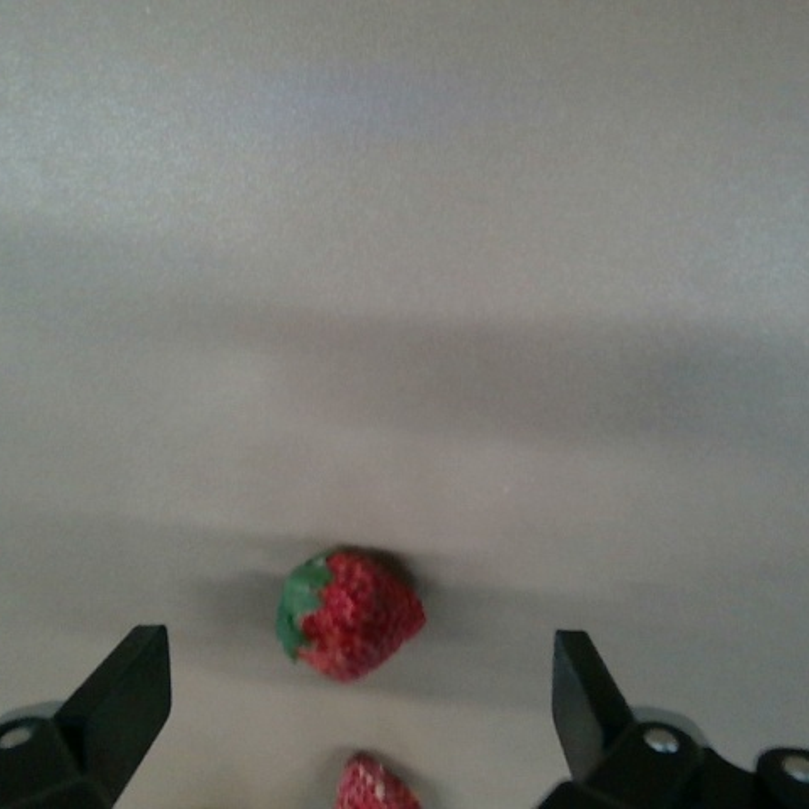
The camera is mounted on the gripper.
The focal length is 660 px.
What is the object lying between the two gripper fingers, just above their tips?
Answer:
A strawberry
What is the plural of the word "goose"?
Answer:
The plural of "goose" is "geese".
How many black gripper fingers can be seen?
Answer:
Two
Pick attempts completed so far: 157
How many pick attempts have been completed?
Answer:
157 pick attempts
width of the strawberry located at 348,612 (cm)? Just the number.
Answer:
3
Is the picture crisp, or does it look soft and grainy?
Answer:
It looks somewhat soft and grainy.
